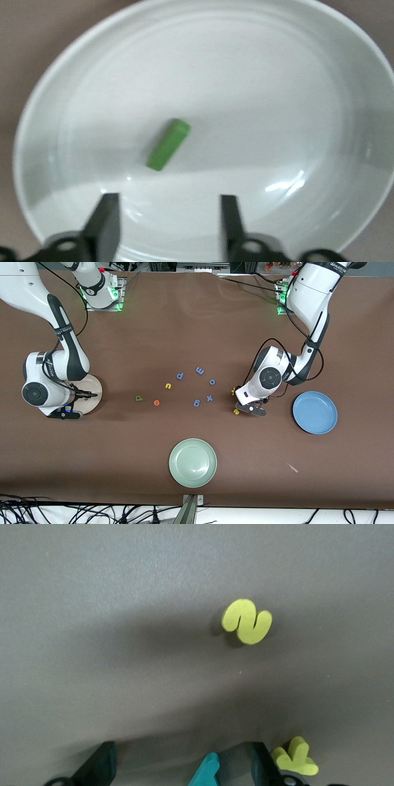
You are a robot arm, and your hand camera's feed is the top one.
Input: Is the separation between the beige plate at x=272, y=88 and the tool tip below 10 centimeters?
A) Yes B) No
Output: A) Yes
